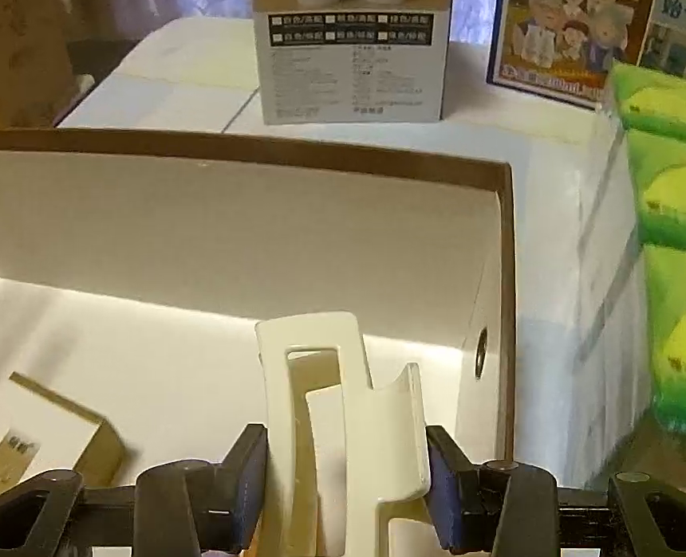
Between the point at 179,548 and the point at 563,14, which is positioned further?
the point at 563,14

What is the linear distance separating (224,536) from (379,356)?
207 mm

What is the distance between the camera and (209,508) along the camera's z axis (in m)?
0.092

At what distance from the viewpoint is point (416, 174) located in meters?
0.220

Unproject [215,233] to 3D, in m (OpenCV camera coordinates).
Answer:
(-0.057, -0.020, 0.264)

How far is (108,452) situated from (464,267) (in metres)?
0.176

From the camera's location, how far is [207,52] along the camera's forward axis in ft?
1.688

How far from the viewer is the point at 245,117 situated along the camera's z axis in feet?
1.452

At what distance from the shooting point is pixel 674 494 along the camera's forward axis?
7.6 centimetres

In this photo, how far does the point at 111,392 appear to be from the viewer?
0.929 ft

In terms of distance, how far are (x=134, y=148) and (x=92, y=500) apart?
184 mm

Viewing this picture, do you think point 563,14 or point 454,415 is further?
point 563,14

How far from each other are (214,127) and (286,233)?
0.218 m

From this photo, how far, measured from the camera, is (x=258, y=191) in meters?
0.240

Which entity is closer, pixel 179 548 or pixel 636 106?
pixel 179 548

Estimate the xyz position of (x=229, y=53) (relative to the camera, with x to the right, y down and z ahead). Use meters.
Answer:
(-0.103, -0.205, 0.511)

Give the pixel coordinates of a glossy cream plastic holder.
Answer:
[339,431]

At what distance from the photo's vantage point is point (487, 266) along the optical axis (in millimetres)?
231
